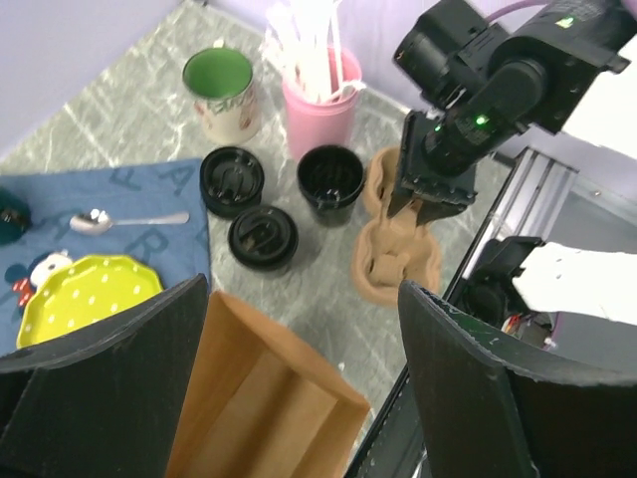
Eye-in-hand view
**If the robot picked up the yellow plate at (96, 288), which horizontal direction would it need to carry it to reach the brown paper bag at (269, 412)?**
Right.

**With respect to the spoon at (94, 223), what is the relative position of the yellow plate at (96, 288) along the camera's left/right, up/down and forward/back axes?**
Right by 0.021 m, down by 0.093 m, back by 0.032 m.

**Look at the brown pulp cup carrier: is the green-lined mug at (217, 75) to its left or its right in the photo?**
Left.

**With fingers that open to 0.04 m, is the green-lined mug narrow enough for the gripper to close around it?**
No.

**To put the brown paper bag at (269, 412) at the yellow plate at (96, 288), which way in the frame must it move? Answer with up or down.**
Up.

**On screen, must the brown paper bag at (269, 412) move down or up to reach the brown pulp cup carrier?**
Up.

